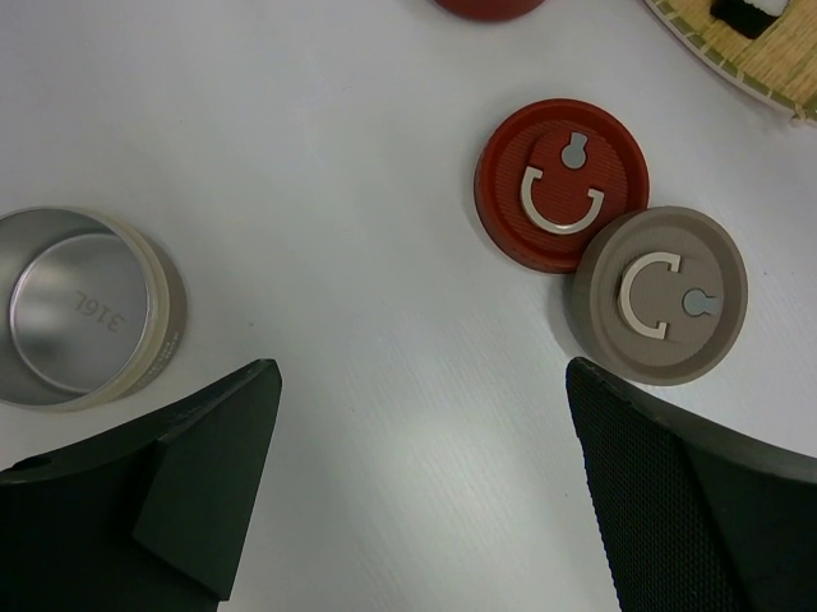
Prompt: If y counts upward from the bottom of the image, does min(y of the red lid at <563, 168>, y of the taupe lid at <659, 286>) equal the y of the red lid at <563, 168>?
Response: no

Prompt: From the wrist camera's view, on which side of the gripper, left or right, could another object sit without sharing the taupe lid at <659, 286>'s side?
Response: left

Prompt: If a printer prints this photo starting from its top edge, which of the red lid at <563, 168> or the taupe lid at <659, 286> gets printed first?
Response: the red lid

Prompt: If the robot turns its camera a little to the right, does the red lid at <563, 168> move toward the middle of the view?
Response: yes

